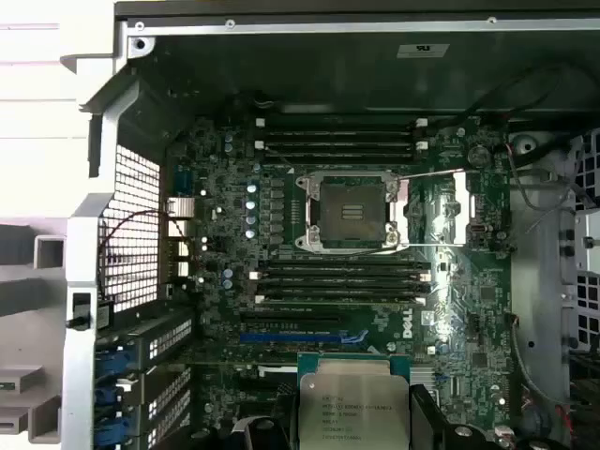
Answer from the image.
Does the spot at (506,286) fall at a range of less than 100 millimetres from the camera? Format: JSON
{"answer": false}

I'd like the distance from the camera to the spot at (197,414). Report lengths in mm. Format: JSON
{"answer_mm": 331}

is the spot at (435,112) nearer to camera compared to the spot at (379,24)
Format: JSON
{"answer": false}

Find the depth of the spot at (442,128). Report lengths in mm. Format: JSON
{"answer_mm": 327}

Looking at this photo, what's the depth of the spot at (263,18) in mm? Format: JSON
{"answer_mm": 195}

